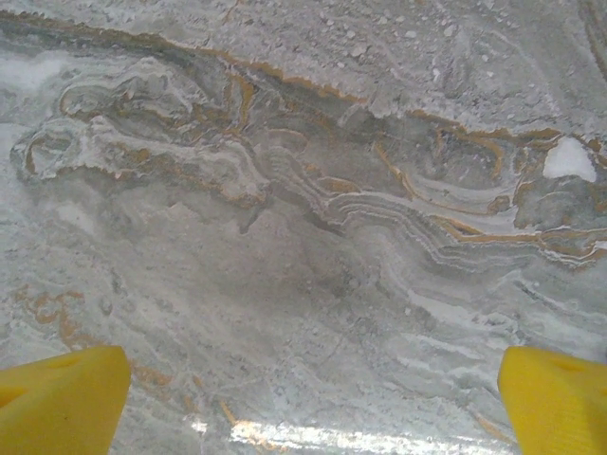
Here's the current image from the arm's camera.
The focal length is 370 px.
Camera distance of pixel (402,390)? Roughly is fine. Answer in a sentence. That's 15 centimeters.
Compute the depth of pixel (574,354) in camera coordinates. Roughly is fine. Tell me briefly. 15 centimeters.
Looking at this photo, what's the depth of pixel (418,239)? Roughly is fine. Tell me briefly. Close to 15 centimeters.
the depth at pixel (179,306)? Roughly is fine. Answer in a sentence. Its depth is about 15 centimeters.
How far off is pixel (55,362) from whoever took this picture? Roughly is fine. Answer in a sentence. The camera is 8 centimeters from pixel (55,362).
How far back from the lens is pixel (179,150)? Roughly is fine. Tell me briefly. Estimated at 15 centimeters.
